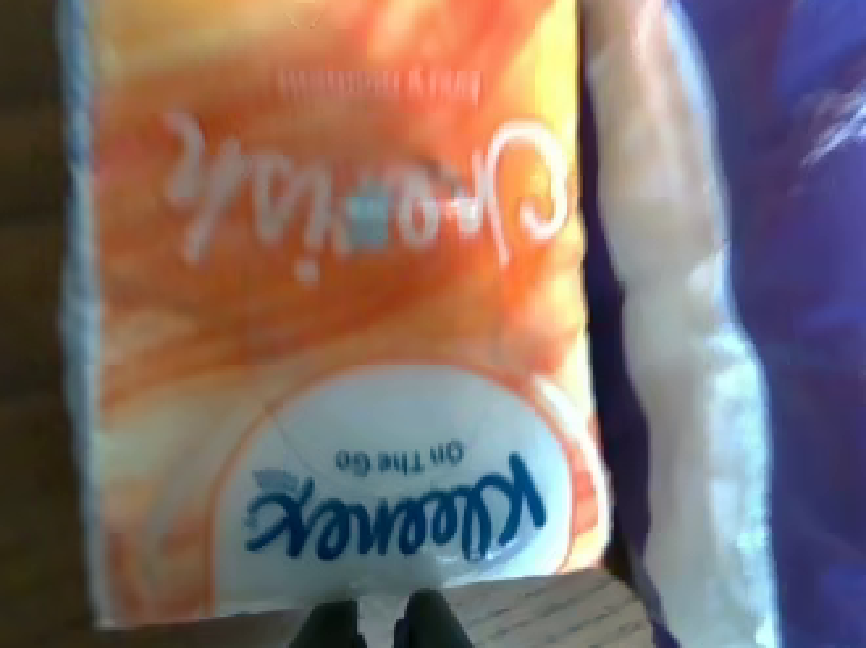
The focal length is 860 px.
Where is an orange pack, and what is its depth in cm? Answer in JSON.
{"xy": [329, 347], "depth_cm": 7.8}
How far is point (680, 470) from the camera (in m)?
0.09
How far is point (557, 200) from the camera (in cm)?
8.2
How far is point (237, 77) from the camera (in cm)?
7.4
